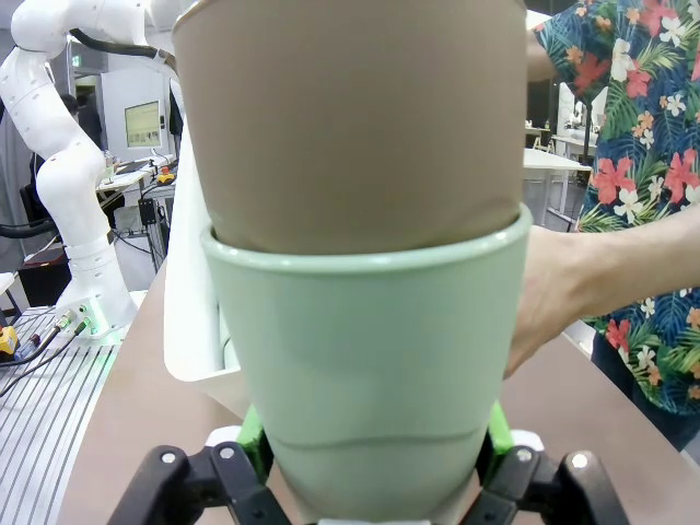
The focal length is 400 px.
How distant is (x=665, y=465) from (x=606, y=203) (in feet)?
1.155

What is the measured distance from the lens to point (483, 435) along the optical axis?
3.99 inches

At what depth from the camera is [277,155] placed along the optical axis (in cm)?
6.0

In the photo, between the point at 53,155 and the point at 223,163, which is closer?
the point at 223,163

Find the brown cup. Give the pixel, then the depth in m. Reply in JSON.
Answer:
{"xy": [350, 121], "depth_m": 0.057}

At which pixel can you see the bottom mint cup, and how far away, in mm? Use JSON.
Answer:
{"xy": [361, 361], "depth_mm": 72}

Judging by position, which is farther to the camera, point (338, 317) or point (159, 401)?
point (159, 401)

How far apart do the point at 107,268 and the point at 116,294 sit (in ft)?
0.207

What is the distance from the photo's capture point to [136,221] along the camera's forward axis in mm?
2380

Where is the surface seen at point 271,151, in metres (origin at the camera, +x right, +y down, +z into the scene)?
(-0.013, -0.020, 0.060)

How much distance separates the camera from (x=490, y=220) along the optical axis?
0.225ft

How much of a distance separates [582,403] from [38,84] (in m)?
1.011

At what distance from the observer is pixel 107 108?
13.858 ft

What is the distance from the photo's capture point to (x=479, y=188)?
65 mm

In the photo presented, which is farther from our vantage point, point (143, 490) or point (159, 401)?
point (159, 401)

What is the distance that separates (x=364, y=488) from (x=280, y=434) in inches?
1.04

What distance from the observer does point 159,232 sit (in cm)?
231.4

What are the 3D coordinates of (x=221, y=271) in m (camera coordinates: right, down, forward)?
(-0.025, -0.001, 0.075)

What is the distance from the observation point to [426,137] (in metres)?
0.058
